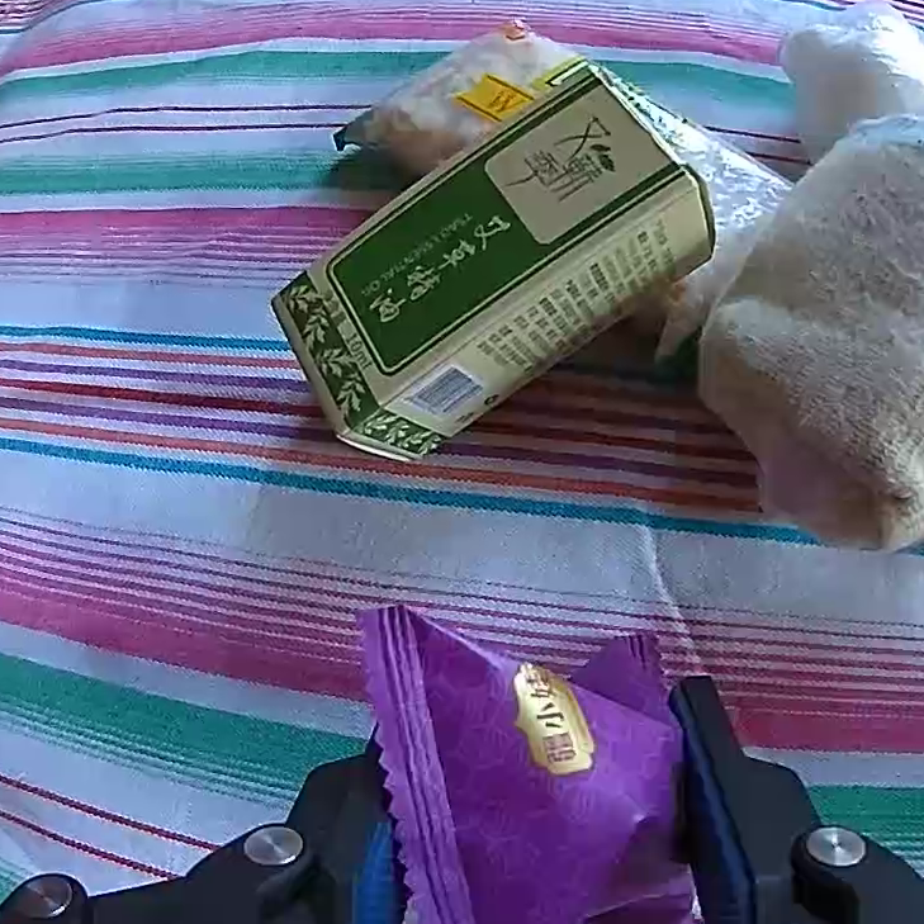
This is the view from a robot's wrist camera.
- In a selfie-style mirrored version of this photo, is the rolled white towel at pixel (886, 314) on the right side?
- No
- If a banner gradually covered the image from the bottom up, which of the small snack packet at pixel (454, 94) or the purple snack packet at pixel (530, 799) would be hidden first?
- The purple snack packet
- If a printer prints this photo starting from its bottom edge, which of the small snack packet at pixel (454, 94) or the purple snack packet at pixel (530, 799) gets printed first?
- The purple snack packet
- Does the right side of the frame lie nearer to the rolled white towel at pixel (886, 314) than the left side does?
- Yes
